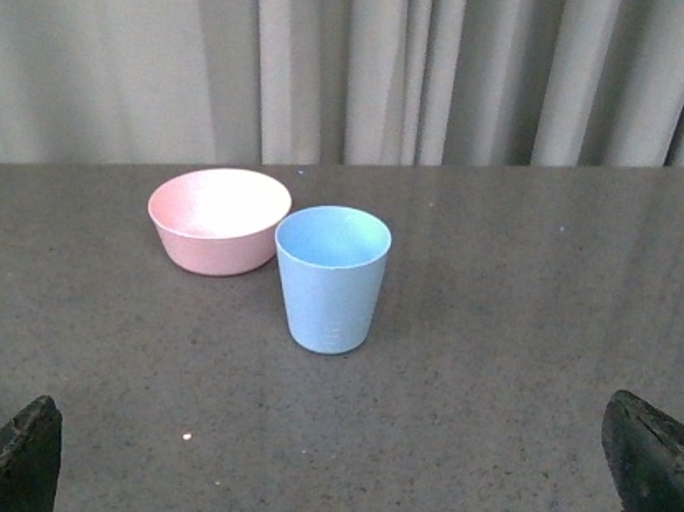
Question: Measured only along the gripper's pointing direction, how far away from the fingertips is the cup seen at 332,247?
[A] 346 millimetres
[B] 650 millimetres
Answer: [A] 346 millimetres

Question: The cup seen at 332,247 — left of the gripper or not?
[A] Yes
[B] No
Answer: [B] No

